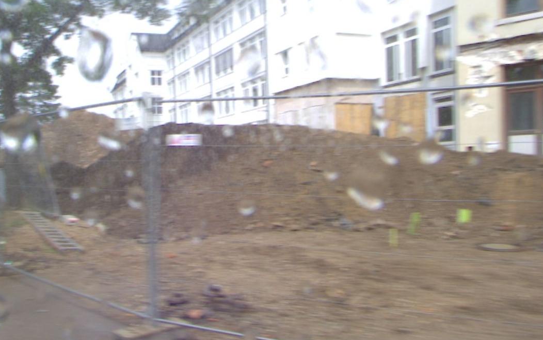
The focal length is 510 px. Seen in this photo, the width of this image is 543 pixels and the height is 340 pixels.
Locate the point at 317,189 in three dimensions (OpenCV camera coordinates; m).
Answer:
(0.94, 0.40, 11.24)

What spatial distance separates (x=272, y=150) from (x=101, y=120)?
54.9 ft

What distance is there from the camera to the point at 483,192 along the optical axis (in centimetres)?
1139

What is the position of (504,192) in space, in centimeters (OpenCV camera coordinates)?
(458, 44, 1110)

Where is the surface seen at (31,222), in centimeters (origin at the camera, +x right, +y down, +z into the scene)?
(-481, 101, 955)

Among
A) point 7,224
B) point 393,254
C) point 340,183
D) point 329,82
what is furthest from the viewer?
point 329,82

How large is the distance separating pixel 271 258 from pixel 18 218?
225 inches

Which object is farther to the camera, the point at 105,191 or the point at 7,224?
the point at 105,191

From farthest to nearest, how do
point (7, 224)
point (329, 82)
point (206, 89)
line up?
point (206, 89), point (329, 82), point (7, 224)

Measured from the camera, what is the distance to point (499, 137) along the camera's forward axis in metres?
21.0

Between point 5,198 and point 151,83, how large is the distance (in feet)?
203

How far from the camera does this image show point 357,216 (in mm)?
10771

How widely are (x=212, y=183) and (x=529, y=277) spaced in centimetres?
653

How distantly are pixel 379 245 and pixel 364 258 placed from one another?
1.00 m

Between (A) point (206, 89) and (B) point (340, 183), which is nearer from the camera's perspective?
(B) point (340, 183)

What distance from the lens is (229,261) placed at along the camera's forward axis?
6.96m

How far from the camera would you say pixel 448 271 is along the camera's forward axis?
6959 mm

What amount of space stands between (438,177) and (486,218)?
1535mm

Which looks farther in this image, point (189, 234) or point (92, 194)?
point (92, 194)

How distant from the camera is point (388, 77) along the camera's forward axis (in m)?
33.6

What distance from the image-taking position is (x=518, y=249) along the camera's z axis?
8302mm

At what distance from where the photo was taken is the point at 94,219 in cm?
1154

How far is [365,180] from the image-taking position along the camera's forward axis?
11.9 m
